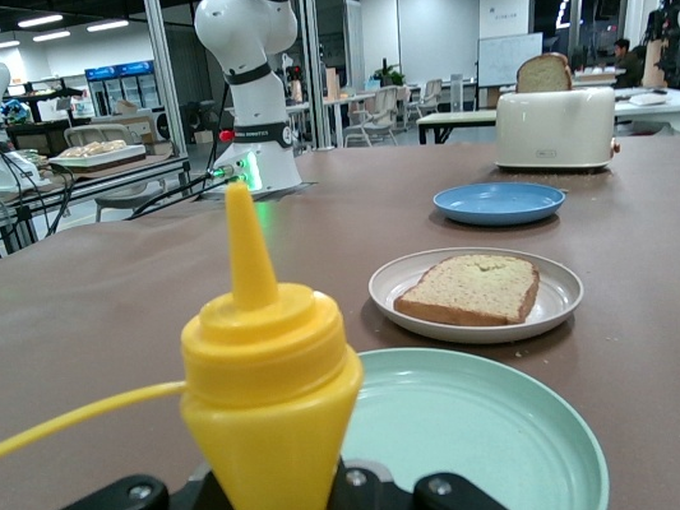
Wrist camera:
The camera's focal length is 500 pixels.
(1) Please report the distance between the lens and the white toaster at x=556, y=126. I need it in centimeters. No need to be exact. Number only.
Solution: 102
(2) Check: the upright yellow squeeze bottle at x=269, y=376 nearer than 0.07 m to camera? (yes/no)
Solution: no
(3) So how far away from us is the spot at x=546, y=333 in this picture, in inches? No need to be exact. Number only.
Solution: 17
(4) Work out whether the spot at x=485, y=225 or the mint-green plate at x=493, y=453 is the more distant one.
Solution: spot at x=485, y=225
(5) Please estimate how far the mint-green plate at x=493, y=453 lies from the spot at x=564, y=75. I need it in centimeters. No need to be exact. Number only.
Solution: 100
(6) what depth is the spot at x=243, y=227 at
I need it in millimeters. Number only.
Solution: 105
